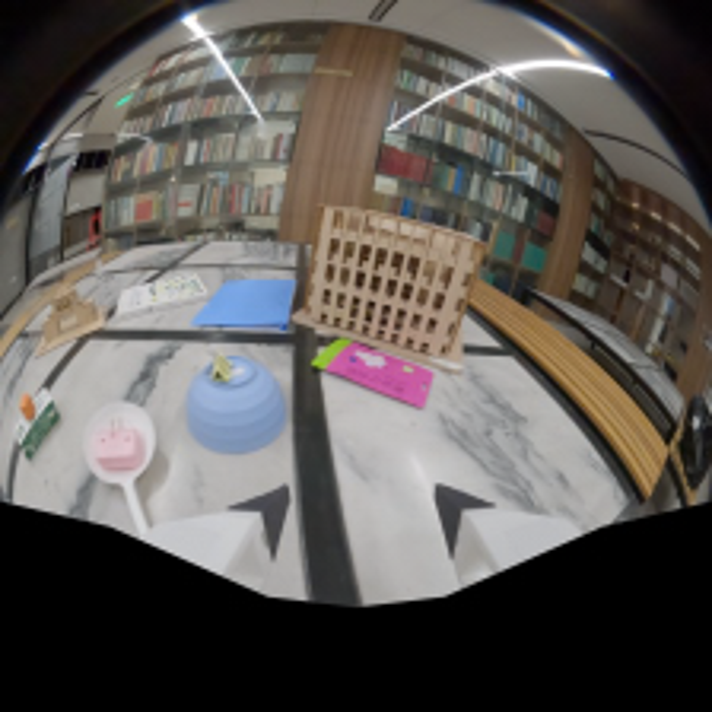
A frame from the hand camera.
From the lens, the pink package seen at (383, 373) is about 49.9 centimeters away.
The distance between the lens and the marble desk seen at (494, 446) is 38.7 centimeters.
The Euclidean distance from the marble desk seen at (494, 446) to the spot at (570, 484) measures 16.8 centimeters.
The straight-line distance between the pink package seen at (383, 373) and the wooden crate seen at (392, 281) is 20.7 centimeters.
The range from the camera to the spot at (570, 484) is 31.5 centimeters.
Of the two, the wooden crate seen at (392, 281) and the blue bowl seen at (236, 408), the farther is the wooden crate.
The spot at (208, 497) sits 24.2 centimeters from the camera.
